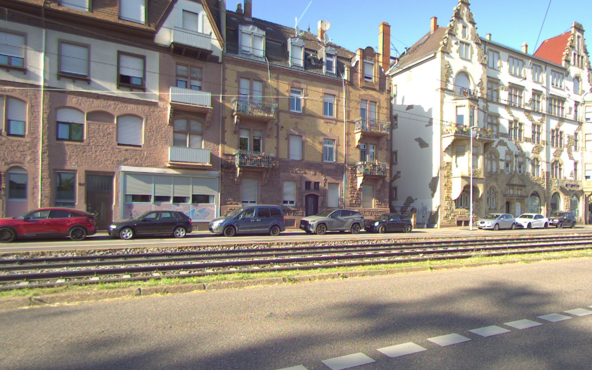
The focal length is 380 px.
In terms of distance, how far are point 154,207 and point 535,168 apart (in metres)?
41.5

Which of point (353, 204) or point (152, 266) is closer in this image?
point (152, 266)

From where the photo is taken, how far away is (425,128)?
36.9 metres

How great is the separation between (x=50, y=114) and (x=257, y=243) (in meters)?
15.3

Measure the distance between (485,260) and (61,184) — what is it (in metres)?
27.5

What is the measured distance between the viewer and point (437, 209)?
3517cm

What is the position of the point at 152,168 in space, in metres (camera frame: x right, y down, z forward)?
(-8.91, -0.94, 24.48)

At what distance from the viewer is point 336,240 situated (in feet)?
54.8

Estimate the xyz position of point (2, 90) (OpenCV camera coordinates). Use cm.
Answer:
(-1550, -475, 2148)

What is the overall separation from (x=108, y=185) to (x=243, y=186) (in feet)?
27.4

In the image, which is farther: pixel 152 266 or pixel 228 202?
pixel 228 202

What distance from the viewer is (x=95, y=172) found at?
23326 mm

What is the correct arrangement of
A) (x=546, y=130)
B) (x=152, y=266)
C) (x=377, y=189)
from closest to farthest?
(x=152, y=266), (x=377, y=189), (x=546, y=130)

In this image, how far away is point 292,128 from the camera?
2906cm

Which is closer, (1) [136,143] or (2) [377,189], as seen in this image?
(1) [136,143]

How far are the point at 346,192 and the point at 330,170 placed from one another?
86.4 inches

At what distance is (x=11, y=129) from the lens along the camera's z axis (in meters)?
26.2

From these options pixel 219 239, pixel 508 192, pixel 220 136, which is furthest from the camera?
pixel 508 192

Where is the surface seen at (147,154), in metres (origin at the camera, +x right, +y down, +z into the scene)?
(-9.17, -1.76, 24.45)

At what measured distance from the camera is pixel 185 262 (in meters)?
9.99

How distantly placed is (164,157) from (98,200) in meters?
4.48

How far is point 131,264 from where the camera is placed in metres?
9.96

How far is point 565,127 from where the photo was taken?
45926 mm
